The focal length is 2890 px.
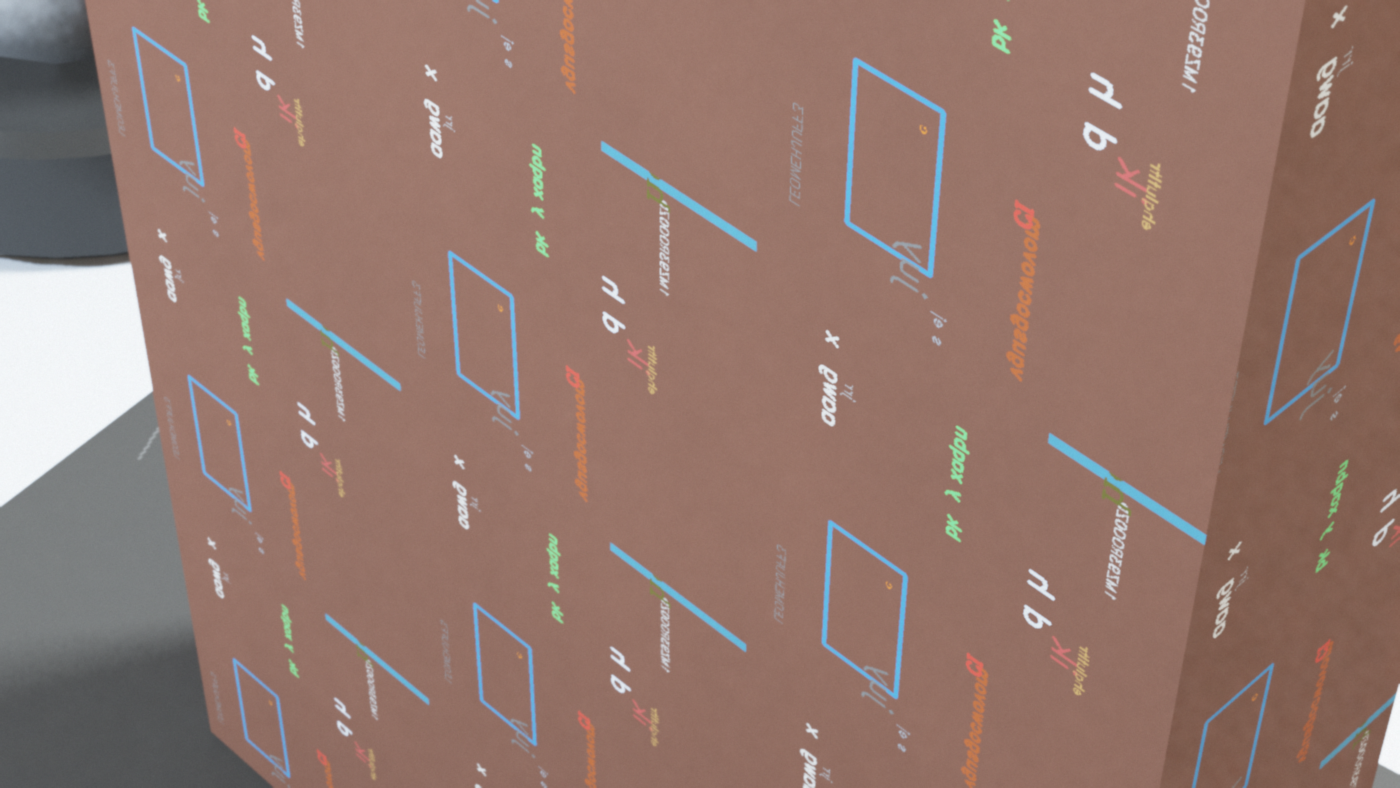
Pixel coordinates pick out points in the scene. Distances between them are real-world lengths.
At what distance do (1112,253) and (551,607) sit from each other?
14.5cm

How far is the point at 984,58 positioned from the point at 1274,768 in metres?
0.109

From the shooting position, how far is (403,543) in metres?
0.428

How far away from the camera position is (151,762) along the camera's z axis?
524mm

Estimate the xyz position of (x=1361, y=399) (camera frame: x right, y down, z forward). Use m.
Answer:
(0.069, 0.001, 0.302)

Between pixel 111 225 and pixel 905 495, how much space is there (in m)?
0.330

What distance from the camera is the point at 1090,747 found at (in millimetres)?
324

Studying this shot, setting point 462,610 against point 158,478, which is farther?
point 158,478

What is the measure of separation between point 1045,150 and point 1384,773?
0.912 feet

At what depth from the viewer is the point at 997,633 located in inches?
12.83

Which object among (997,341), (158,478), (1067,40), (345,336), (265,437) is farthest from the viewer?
(158,478)

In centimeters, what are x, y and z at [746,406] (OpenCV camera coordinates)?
(0.5, 0.1, 34.1)

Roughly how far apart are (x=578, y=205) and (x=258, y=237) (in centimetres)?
8.3

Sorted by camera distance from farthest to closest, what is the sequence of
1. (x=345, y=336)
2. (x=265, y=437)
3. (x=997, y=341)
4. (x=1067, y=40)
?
(x=265, y=437) > (x=345, y=336) > (x=997, y=341) > (x=1067, y=40)

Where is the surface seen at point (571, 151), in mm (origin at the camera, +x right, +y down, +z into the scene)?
(-15, -29, 341)

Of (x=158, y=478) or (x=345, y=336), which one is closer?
(x=345, y=336)

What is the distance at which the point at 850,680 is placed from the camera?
1.163 ft

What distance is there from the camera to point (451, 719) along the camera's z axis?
448 mm

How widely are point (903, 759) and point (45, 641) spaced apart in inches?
9.52

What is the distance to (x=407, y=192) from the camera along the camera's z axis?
1.229 ft

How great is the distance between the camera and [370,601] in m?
0.448

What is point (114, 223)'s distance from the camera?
61.6cm
